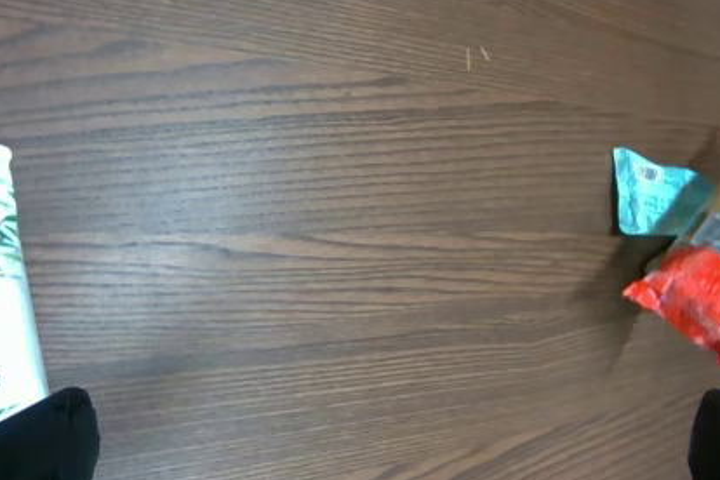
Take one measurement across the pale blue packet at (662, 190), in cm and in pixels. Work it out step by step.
Physical size ≈ 6.6 cm
Edges: (661, 233), (663, 165)
Size in pixels = √((663 - 661)² + (233 - 165)²) = 68 px
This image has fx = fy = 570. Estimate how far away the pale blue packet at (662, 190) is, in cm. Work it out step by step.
Distance from the camera = focal length · physical size / size in pixels = 570 · 6.6 / 68 = 55.3 cm
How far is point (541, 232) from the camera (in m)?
0.486
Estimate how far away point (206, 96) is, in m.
0.358
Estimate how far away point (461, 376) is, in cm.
43.0
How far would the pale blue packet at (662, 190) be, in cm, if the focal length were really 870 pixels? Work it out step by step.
Distance from the camera = focal length · physical size / size in pixels = 870 · 6.6 / 68 = 84.4 cm
